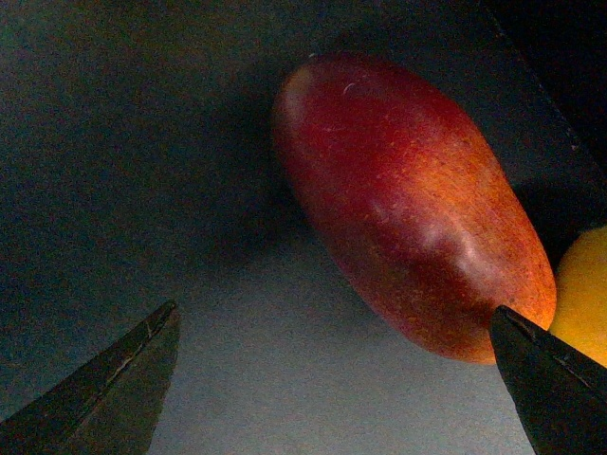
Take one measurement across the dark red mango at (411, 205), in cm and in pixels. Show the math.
Actual span ≈ 5.6 cm
Edge pixels: (331, 255), (493, 155)
Apparent span = √((493 − 331)² + (255 − 155)²) = 190 px
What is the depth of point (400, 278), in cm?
10.4
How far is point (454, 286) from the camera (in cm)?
10.1
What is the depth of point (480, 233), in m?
0.101
